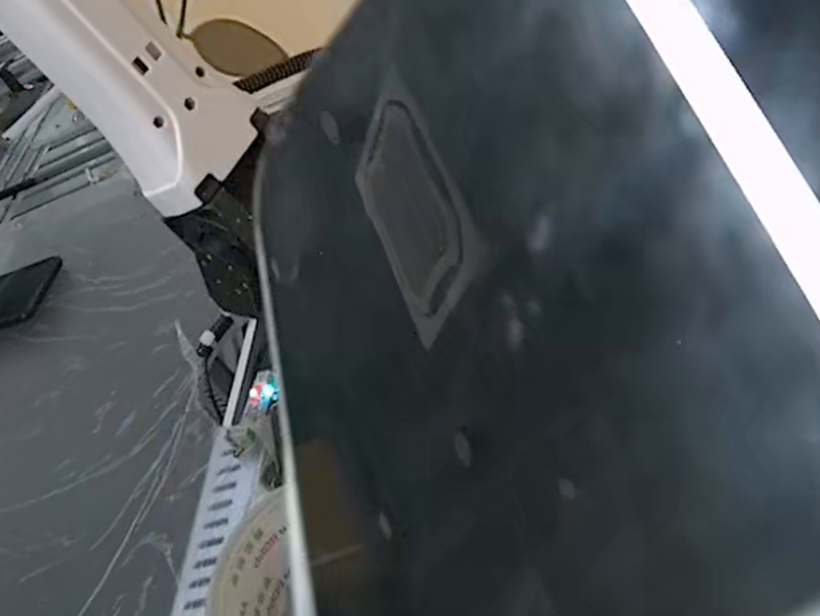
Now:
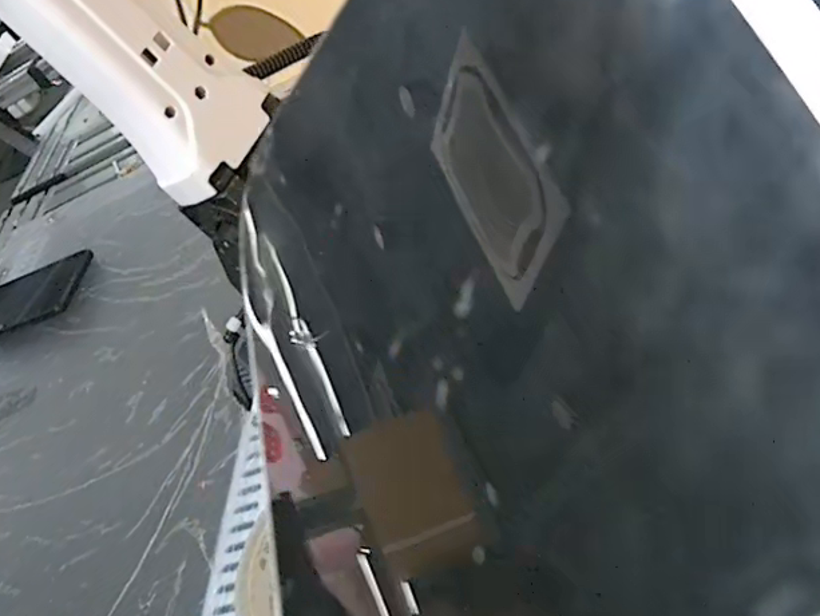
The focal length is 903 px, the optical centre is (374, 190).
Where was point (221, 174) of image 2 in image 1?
[207, 186]
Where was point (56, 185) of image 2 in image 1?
[26, 190]
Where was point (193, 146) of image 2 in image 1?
[180, 156]
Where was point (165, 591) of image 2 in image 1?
[129, 605]
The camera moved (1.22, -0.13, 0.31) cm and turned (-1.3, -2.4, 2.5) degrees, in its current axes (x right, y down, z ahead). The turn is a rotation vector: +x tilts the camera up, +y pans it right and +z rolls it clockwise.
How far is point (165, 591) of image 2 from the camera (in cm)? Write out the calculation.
In image 1: (129, 605)
Lens distortion: small, but non-square pixels can throw off triangulation
Estimated depth ≈ 50.9 cm
